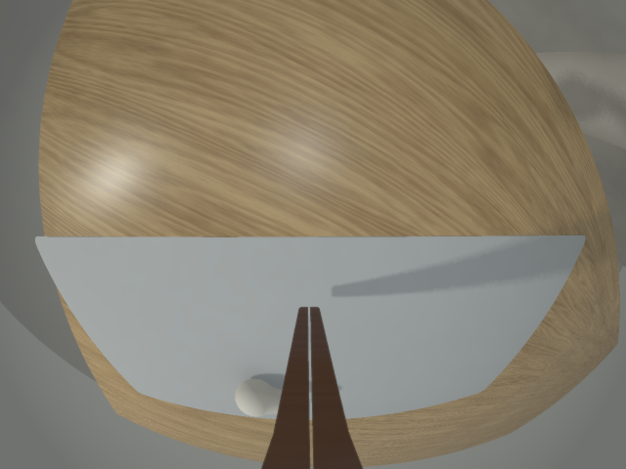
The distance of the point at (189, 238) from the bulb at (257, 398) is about 0.107 metres.
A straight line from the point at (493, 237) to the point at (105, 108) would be 0.181 metres long.
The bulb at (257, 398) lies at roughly 0.129 metres from the camera.
